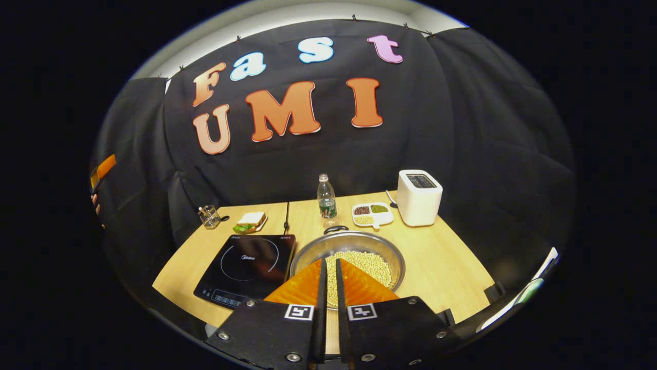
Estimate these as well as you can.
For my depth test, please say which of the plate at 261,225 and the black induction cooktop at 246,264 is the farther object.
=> The plate is more distant.
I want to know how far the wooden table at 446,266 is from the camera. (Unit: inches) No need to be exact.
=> It's 12 inches away.
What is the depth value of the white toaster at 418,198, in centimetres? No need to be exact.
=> 47 centimetres or so.
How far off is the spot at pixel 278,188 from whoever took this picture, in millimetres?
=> Maybe 862 millimetres.
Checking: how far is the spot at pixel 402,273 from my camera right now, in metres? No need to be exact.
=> The camera is 0.29 metres from the spot at pixel 402,273.
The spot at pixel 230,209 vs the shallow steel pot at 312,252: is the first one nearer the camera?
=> No
